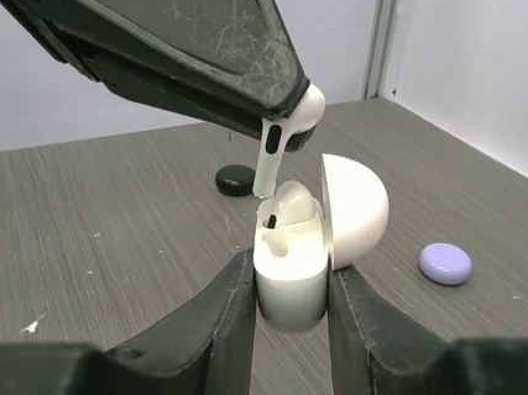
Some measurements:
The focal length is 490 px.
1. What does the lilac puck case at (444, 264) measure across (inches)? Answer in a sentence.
The real width of the lilac puck case at (444, 264) is roughly 1.9 in.
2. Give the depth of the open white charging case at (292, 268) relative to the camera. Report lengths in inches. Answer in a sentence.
Seen from the camera, the open white charging case at (292, 268) lies at a depth of 4.9 in.
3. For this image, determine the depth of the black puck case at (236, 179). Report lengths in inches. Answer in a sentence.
Seen from the camera, the black puck case at (236, 179) lies at a depth of 21.6 in.
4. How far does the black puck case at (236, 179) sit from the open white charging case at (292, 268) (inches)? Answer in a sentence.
The real-world distance between the open white charging case at (292, 268) and the black puck case at (236, 179) is approximately 17.0 in.
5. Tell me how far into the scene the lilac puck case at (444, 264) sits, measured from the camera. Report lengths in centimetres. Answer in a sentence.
The lilac puck case at (444, 264) lies at roughly 45.0 cm from the camera.
